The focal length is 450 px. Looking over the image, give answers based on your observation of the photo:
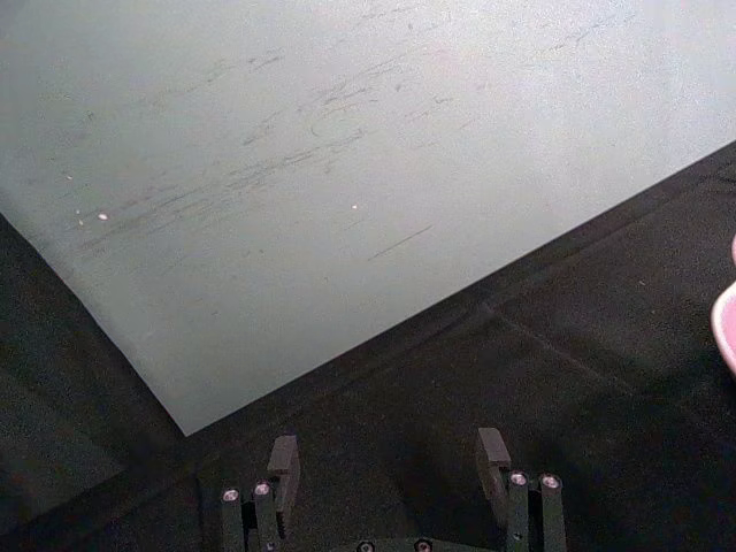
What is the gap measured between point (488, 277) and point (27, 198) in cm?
55.5

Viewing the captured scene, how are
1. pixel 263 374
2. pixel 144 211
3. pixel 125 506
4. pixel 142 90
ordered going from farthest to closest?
pixel 263 374 → pixel 144 211 → pixel 142 90 → pixel 125 506

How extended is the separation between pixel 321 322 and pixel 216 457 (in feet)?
1.225

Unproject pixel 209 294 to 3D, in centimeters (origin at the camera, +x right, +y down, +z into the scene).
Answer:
(-23.2, 3.7, 65.7)

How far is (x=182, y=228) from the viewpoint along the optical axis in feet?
2.032

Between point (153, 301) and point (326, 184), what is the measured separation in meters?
0.296

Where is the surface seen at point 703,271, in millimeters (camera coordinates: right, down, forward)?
(292, 2, 393)

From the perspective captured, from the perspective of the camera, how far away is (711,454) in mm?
276

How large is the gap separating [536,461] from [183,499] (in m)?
0.259

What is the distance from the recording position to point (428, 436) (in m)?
0.334

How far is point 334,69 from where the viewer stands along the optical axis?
63.2 centimetres

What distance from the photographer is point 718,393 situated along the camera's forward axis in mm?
305

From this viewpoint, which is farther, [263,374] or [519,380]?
[263,374]

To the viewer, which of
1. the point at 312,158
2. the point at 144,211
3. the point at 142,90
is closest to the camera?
the point at 142,90

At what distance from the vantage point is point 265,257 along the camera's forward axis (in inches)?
26.42

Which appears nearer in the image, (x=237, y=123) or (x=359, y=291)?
(x=237, y=123)

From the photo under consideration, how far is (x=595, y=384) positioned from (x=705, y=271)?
162 millimetres

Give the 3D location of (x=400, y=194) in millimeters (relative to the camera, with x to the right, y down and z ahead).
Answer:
(49, -118, 723)

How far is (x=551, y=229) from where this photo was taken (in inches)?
33.57

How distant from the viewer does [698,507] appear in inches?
10.05

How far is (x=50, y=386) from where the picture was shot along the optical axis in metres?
0.534

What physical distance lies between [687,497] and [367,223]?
0.533m

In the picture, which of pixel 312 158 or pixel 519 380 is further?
pixel 312 158
